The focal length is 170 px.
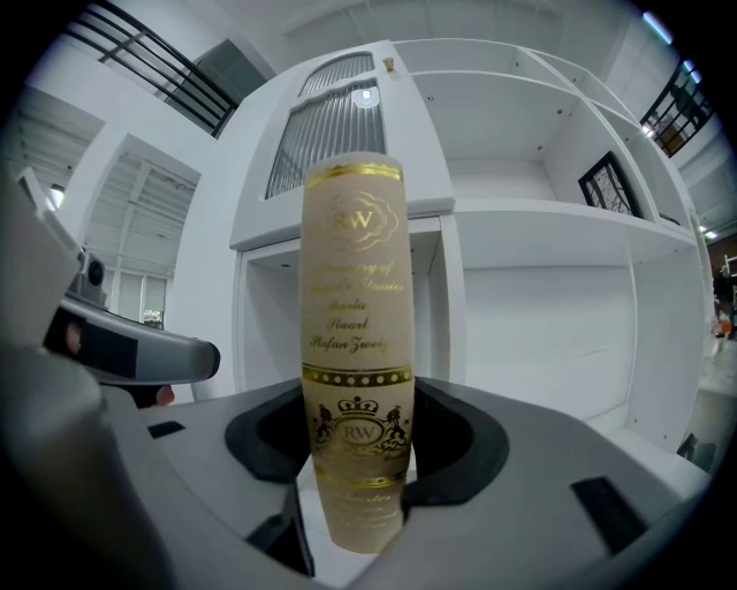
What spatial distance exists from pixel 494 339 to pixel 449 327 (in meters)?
0.29

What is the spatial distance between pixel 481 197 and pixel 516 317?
0.30m

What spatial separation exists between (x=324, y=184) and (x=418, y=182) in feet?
0.38

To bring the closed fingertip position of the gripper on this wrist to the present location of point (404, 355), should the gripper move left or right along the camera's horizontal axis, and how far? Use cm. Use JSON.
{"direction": "right", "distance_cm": 2.1}

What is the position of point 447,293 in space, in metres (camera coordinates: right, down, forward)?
(0.071, 0.000, 0.149)

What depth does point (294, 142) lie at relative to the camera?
0.713 ft

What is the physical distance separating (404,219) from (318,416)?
0.309ft

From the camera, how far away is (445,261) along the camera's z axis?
0.15 metres

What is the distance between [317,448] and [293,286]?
293 mm

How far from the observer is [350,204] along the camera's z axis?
6.6 cm

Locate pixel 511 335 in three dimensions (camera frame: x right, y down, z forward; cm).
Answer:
(31.9, 9.6, 31.9)

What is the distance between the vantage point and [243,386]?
199mm

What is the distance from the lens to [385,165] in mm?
69

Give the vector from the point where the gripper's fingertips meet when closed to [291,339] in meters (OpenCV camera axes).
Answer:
(-0.136, 0.033, 0.196)

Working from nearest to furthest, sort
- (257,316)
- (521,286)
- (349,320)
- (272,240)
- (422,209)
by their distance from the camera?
(349,320) → (422,209) → (272,240) → (257,316) → (521,286)

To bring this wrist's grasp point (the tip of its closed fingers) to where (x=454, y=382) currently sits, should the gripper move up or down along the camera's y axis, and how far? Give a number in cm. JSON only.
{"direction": "down", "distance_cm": 2.5}

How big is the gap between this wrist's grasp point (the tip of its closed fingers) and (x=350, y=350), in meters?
0.06

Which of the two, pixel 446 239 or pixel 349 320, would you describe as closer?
pixel 349 320

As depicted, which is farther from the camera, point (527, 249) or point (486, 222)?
point (527, 249)

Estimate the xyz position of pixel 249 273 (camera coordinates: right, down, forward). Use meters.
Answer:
(-0.173, -0.028, 0.223)

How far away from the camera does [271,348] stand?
0.25m

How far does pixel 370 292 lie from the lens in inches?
2.49

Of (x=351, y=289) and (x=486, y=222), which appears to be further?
(x=486, y=222)

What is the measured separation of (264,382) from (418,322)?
310 millimetres

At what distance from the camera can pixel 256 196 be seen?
0.691 ft

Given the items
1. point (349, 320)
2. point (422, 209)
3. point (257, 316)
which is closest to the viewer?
point (349, 320)

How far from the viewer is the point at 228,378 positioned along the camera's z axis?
0.52 m
